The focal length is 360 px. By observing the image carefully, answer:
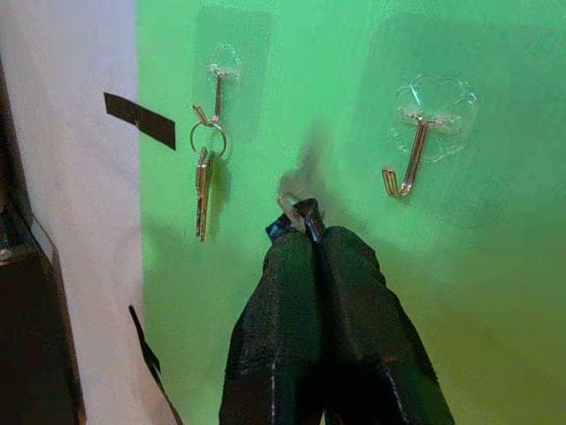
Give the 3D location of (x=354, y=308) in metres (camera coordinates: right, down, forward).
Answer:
(0.013, 0.018, 0.065)

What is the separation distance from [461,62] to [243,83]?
9.1 cm

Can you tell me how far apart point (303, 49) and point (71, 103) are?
288 millimetres

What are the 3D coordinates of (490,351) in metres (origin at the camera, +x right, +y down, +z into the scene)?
(0.063, 0.043, 0.106)

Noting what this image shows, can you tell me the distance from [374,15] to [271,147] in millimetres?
64

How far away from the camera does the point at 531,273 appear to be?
9.4 cm

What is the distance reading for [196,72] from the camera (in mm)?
179

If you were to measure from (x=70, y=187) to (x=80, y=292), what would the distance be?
0.160 metres

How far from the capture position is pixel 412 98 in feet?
0.350

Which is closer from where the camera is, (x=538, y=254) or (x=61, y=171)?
(x=538, y=254)

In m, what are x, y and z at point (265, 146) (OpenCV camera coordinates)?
(-0.007, -0.027, 0.155)

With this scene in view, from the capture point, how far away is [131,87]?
23.6cm

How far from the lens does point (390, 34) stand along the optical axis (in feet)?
0.352

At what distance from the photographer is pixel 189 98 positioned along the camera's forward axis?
18.8 centimetres

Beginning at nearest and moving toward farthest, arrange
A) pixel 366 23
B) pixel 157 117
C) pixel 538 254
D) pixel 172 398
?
pixel 538 254, pixel 366 23, pixel 157 117, pixel 172 398

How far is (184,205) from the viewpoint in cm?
21.6

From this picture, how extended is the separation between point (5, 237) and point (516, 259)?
0.654 meters

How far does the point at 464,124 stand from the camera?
98 mm

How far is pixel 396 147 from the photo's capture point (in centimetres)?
11.3

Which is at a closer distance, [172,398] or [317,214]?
[317,214]

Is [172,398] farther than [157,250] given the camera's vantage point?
Yes

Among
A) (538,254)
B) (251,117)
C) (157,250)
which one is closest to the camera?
(538,254)

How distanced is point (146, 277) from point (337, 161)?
0.217m
